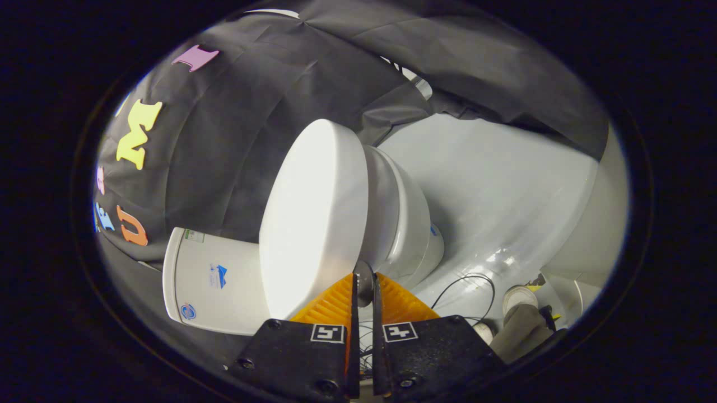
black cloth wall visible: Y
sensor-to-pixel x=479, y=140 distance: 56.4 cm
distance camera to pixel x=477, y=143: 56.7 cm
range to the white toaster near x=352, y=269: not found
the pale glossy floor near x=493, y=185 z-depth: 48.6 cm
